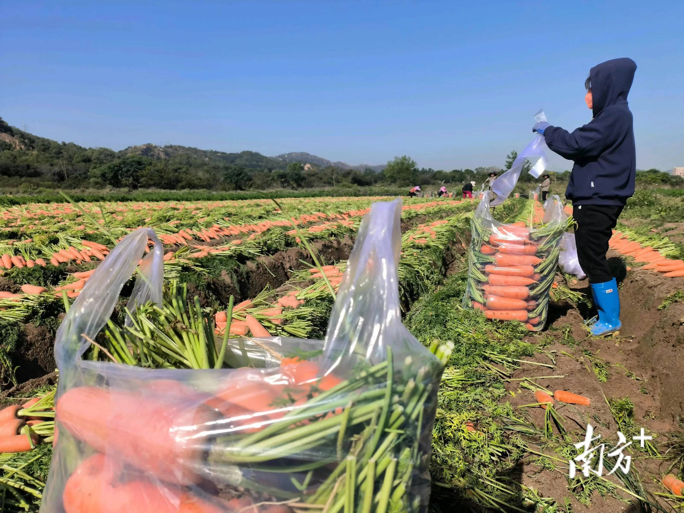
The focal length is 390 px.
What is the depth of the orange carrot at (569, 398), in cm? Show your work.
Endpoints: (554, 393), (590, 403)
True size ≈ 25.8 cm
Size in pixels = √((590 - 554)² + (403 - 393)²) = 37 px
Distance = focal length × true size / size in pixels = 390 × 25.8 / 37 = 271.9 cm
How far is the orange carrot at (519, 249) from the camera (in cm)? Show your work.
Endpoints: (497, 248), (537, 249)
True size ≈ 38.3 cm
Size in pixels = √((537 - 497)² + (249 - 248)²) = 40 px
Distance = focal length × true size / size in pixels = 390 × 38.3 / 40 = 373.4 cm
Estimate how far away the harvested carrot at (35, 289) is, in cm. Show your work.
Endpoints: (20, 287), (47, 291)
True size ≈ 27.3 cm
Size in pixels = √((47 - 20)² + (291 - 287)²) = 27 px
Distance = focal length × true size / size in pixels = 390 × 27.3 / 27 = 394.3 cm
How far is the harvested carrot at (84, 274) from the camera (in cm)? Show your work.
Endpoints: (72, 275), (94, 271)
True size ≈ 26.2 cm
Size in pixels = √((94 - 72)² + (275 - 271)²) = 22 px
Distance = focal length × true size / size in pixels = 390 × 26.2 / 22 = 464.5 cm
